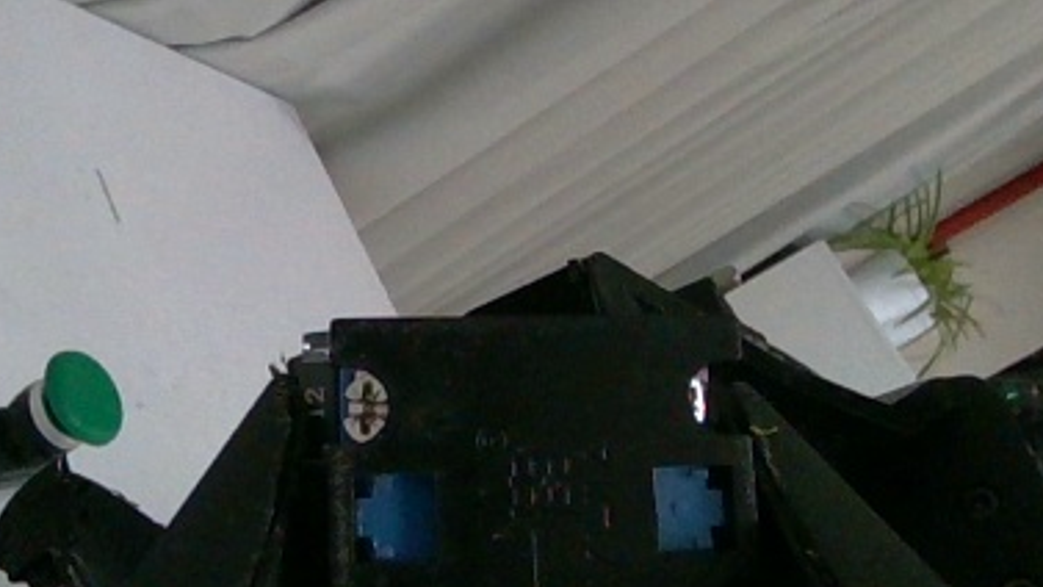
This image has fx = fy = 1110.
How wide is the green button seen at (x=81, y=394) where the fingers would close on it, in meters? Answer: 0.04 m
